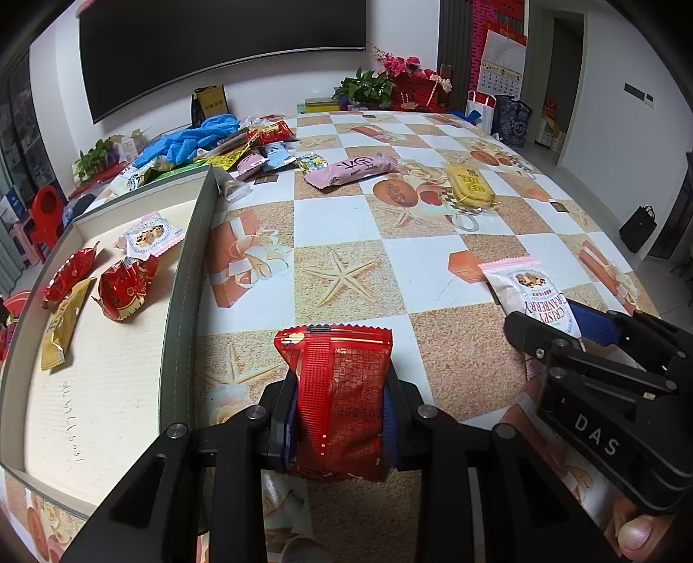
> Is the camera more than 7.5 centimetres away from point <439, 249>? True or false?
true
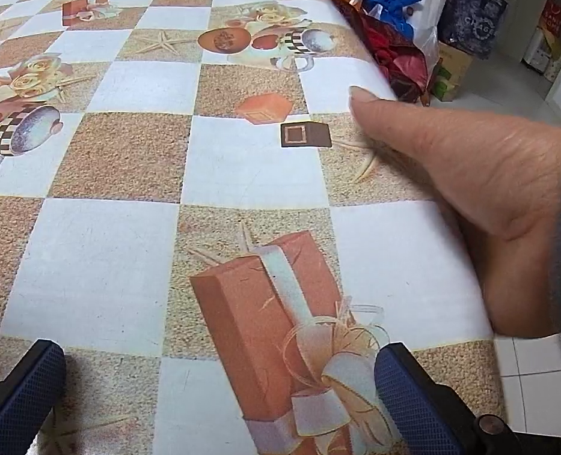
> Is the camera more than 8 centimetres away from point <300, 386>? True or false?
true
